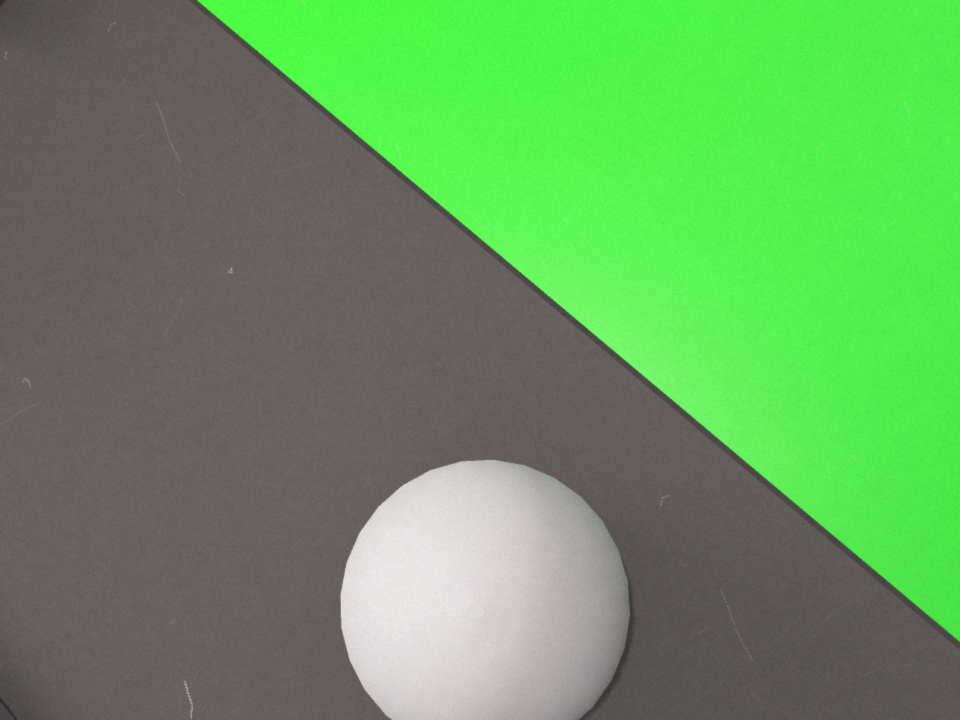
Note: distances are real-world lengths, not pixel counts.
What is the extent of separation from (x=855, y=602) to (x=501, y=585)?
0.368ft

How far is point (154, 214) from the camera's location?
1.148 ft

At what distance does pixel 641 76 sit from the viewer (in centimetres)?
133.3

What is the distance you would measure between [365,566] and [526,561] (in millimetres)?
38

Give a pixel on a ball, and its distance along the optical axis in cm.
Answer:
(485, 598), 26.0 cm

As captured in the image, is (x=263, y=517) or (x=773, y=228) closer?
(x=263, y=517)

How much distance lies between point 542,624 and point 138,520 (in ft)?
0.430

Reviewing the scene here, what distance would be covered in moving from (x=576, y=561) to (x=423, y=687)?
0.043m

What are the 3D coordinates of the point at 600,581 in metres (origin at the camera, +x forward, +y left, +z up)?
(0.273, -0.027, -0.049)

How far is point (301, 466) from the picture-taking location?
1.103ft

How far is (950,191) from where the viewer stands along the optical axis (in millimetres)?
1292

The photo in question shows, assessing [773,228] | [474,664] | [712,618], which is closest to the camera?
[474,664]

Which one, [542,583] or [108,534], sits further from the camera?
[108,534]

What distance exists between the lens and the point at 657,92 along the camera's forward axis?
1329 mm

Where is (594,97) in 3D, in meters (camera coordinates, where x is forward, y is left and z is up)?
(1.333, -0.124, 0.284)

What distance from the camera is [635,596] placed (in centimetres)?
32.5

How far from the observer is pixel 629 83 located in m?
1.333

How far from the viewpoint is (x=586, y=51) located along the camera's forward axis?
1342 mm
